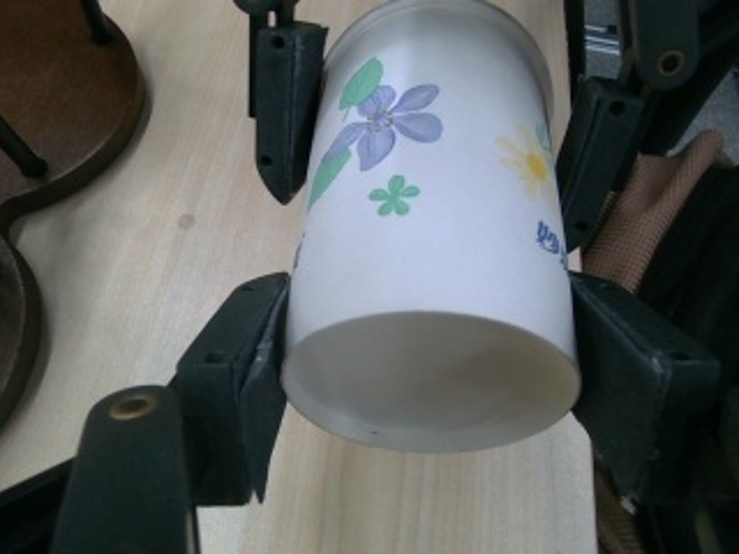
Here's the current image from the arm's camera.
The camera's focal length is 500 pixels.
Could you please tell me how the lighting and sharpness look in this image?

The lighting is fairly soft and a little dim, and the image is slightly soft but clear enough to make things out.

I'd like the distance from the camera to the spot at pixel (248, 508).

14.7 centimetres

Distance from camera: which is greater, the spot at pixel (312, 105) or the spot at pixel (178, 91)?

the spot at pixel (178, 91)

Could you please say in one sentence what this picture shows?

The picture shows a white, floral-patterned cup between the black fingers of a gripper, over a light wooden surface.

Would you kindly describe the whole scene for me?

A white cup decorated with flowers is positioned between dark gripper fingers above a pale wood-grain surface. A dark brown object with curved edges is on the left, and some brown and black material that looks like fabric is on the right.

What's the depth to the flowered paper cup at (430, 248)?

6.9 centimetres

camera to the spot at pixel (465, 520) distance pls

15.2 centimetres

